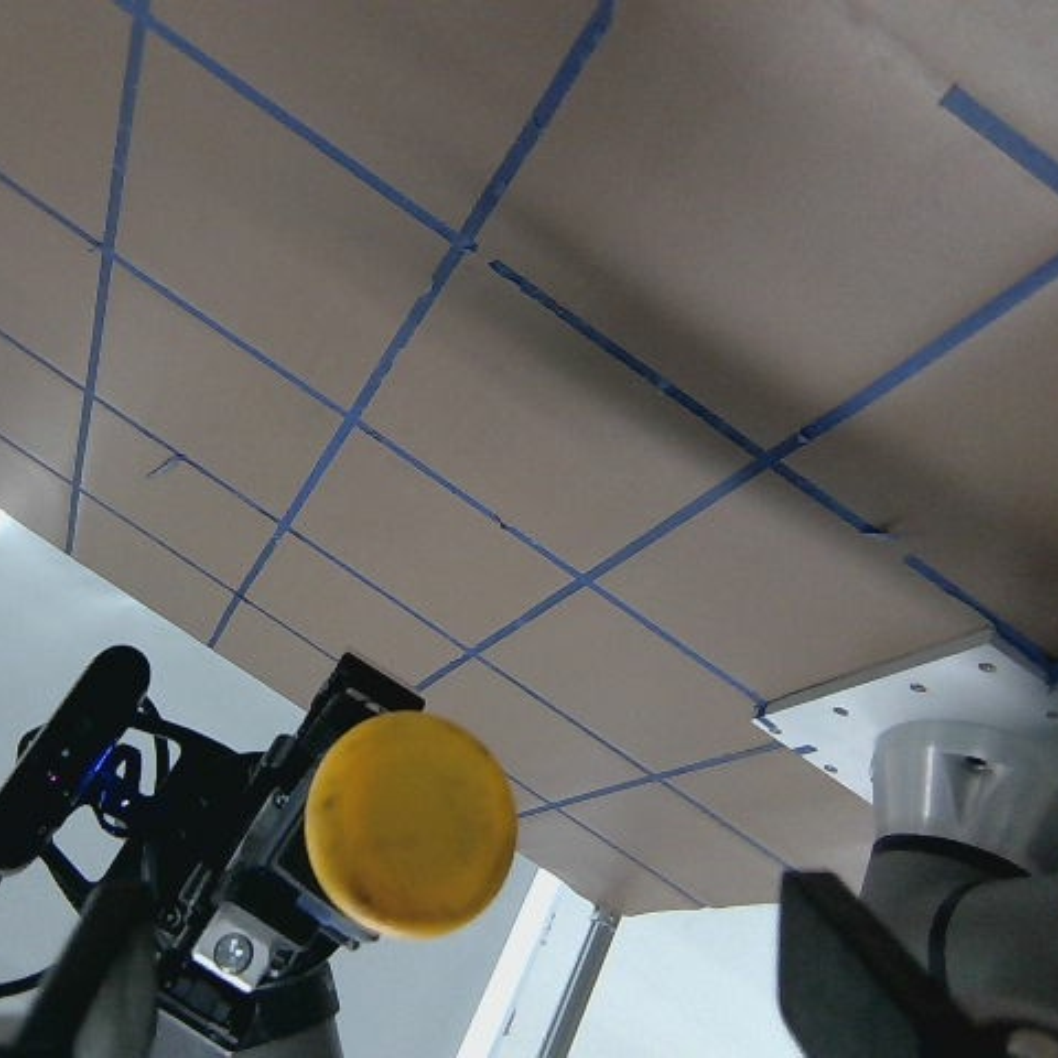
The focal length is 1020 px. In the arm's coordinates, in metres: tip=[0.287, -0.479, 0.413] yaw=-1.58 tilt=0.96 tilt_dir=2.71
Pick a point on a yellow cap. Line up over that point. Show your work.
Yellow cap: at (408, 823)
Going straight down, the gripper lands at: (472, 883)
Offset right in the image ≈ -0.013 m
Offset up in the image ≈ 0.001 m
Image right, in the arm's axes = (cos(yaw), sin(yaw)) = (cos(-1.58), sin(-1.58)) = (-0.009, -1.000)
Image up, in the arm's axes = (-sin(yaw), cos(yaw)) = (1.000, -0.009)
Move = offset right · image right + offset up · image up = -0.013 · (-0.009, -1.000) + 0.001 · (1.000, -0.009) = (0.001, 0.013) m
Goal = tip + move = (0.287, -0.479) + (0.001, 0.013) = (0.288, -0.466) m
Length of the move = √(0.001² + 0.013²) = 0.013 m
Lined up before moving (within 0.02 m)? 0.013 < 0.02, so yes
